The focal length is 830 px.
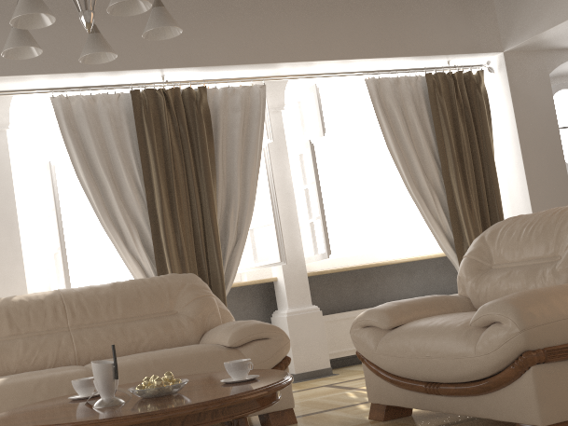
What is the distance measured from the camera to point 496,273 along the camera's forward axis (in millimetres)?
4035

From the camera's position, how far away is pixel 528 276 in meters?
3.79

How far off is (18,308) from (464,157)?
373 cm

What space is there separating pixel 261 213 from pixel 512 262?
2.99m

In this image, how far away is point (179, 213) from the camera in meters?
5.62

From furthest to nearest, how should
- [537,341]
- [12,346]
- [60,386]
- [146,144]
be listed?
[146,144]
[12,346]
[60,386]
[537,341]

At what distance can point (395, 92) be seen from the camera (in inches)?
258

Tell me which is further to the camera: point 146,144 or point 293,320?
point 293,320

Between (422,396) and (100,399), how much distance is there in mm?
1545

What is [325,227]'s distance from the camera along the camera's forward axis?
630cm

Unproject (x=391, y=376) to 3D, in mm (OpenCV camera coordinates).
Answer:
(502, 770, 3945)

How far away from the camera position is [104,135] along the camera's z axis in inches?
219

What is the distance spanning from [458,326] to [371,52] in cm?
326

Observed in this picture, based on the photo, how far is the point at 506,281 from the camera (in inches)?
154

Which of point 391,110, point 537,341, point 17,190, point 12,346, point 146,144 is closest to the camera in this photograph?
point 537,341

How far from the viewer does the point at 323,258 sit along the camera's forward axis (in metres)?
6.39

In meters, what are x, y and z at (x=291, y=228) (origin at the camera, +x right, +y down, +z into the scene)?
(0.05, 0.12, 6.40)

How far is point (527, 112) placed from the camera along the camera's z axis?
22.3 ft

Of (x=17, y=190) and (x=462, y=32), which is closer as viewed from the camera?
(x=17, y=190)

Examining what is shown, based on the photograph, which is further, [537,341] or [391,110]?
[391,110]

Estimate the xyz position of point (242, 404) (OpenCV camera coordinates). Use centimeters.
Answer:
(-14, 64, 277)

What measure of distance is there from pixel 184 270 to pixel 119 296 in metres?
0.86

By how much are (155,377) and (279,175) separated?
363 cm
